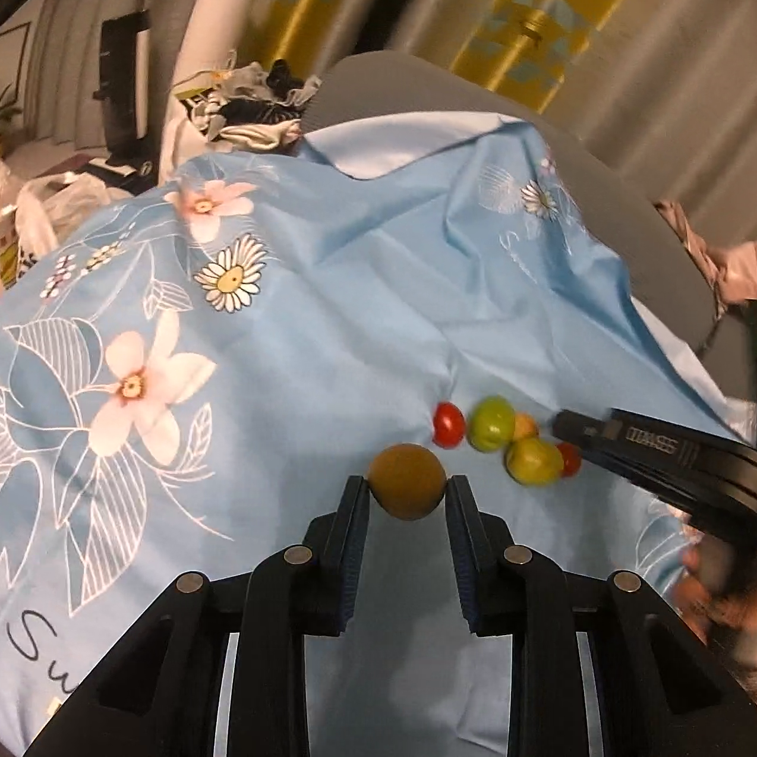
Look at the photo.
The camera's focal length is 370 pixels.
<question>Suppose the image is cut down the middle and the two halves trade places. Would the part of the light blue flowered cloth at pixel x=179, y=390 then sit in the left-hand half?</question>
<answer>no</answer>
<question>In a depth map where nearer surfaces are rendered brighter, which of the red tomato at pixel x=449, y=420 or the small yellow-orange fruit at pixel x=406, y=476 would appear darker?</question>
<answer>the red tomato</answer>
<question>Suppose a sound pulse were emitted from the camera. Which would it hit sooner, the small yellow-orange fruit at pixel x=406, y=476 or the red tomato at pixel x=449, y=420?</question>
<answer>the small yellow-orange fruit</answer>
